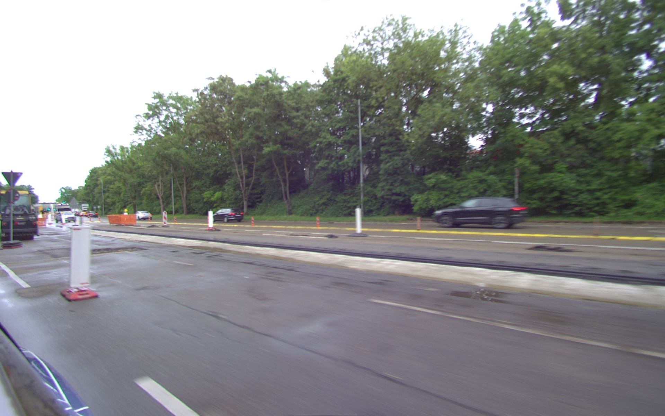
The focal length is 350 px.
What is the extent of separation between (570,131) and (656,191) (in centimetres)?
533

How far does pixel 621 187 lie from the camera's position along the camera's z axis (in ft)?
68.5

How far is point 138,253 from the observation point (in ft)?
46.3

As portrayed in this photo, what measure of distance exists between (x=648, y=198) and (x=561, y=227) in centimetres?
440

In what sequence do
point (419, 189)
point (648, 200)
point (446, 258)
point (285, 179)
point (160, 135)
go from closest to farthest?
point (446, 258) → point (648, 200) → point (419, 189) → point (285, 179) → point (160, 135)

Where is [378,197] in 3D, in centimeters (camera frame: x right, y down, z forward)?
(398, -70, 2687)

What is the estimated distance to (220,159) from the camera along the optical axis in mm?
48518

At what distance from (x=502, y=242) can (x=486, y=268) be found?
521 cm

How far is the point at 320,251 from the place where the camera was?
37.8 feet

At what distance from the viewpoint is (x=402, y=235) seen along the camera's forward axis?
55.4 feet

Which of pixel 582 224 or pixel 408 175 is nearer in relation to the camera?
pixel 582 224

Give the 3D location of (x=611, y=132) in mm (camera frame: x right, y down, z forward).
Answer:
(16386, -4164, 19904)

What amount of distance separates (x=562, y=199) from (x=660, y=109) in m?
6.58

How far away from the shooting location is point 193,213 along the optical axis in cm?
5356

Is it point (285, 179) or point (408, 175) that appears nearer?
point (408, 175)

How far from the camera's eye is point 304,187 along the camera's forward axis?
3959 cm

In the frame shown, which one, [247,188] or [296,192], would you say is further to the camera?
[247,188]

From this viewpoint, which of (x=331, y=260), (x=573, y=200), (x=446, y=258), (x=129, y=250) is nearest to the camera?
(x=446, y=258)

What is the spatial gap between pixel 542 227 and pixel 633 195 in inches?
188

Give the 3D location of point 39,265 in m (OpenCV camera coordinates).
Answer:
(-8.77, 1.74, 10.53)

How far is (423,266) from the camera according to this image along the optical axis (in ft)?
28.4

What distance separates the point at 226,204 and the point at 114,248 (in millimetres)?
29288

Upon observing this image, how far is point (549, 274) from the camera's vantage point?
7.05 meters
